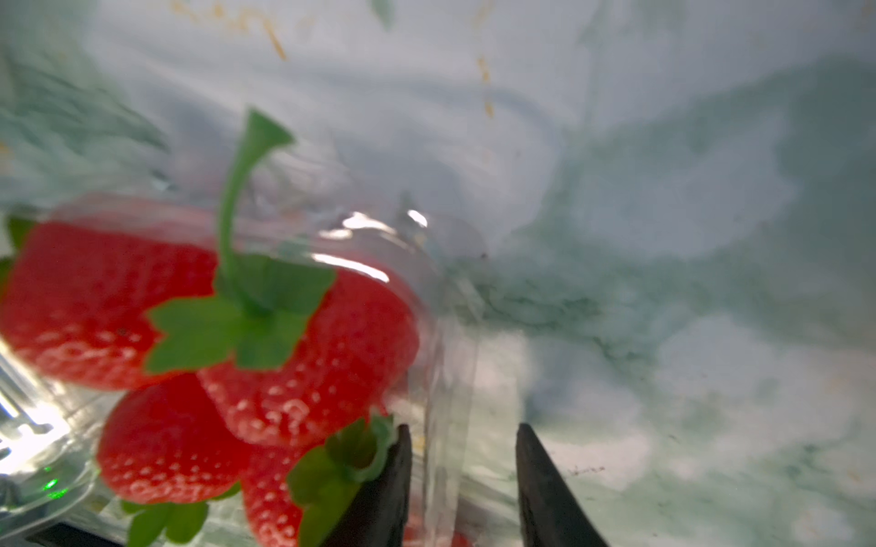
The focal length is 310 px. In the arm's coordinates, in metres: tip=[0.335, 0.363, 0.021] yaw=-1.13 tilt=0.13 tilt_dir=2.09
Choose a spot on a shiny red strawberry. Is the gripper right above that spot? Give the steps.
Shiny red strawberry: at (101, 287)
Going straight down, the gripper lands at: (459, 419)
Gap right in the image ≈ -0.072 m
Gap up in the image ≈ 0.057 m
Image right, in the arm's axes = (cos(yaw), sin(yaw)) = (cos(-1.13), sin(-1.13)) = (0.427, -0.904)
Image up, in the arm's axes = (-sin(yaw), cos(yaw)) = (0.904, 0.427)
Move = gap right * image right + gap up * image up = -0.072 * (0.427, -0.904) + 0.057 * (0.904, 0.427) = (0.021, 0.089) m
New position = tip + move = (0.335, 0.363) + (0.021, 0.089) = (0.356, 0.452) m
Distance to move = sqrt(0.021^2 + 0.089^2) = 0.091 m
Lined up (within 0.02 m)? 0.091 >= 0.02, so no
